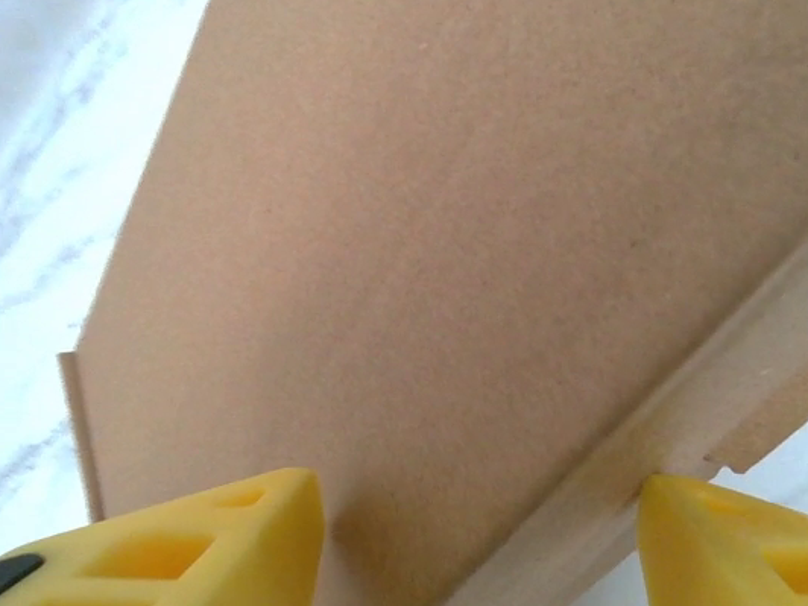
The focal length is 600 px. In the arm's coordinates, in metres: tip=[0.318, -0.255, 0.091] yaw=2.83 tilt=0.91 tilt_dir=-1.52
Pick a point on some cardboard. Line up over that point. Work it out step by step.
Cardboard: at (456, 198)
Where the gripper would land: (482, 503)
Offset right in the image ≈ 0.005 m, after correcting for the viewing angle (in raw pixels, the point is left of the landing spot)
Offset up in the image ≈ 0.045 m
Image right, in the arm's axes = (cos(yaw), sin(yaw)) = (cos(2.83), sin(2.83)) = (-0.952, 0.307)
Image up, in the arm's axes = (-sin(yaw), cos(yaw)) = (-0.307, -0.952)
Move = offset right × image right + offset up × image up = 0.005 × (-0.952, 0.307) + 0.045 × (-0.307, -0.952) = (-0.019, -0.041) m
Goal = tip + move = (0.318, -0.255) + (-0.019, -0.041) = (0.299, -0.296) m
Length of the move = √((-0.019)² + (-0.041)²) = 0.045 m
Lined up before moving (within 0.02 m)? 0.045 ≥ 0.02, so no
